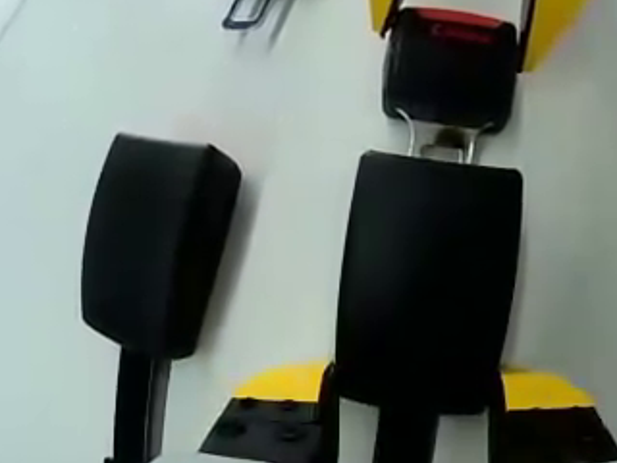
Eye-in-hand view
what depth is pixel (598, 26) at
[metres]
0.137 metres.
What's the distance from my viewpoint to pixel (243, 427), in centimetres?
8.4 centimetres.
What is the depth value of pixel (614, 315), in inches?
4.4 inches.
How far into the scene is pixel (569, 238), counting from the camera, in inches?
4.8 inches.
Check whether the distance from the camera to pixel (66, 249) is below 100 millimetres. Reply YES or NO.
NO.
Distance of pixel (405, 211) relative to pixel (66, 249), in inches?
5.9 inches.
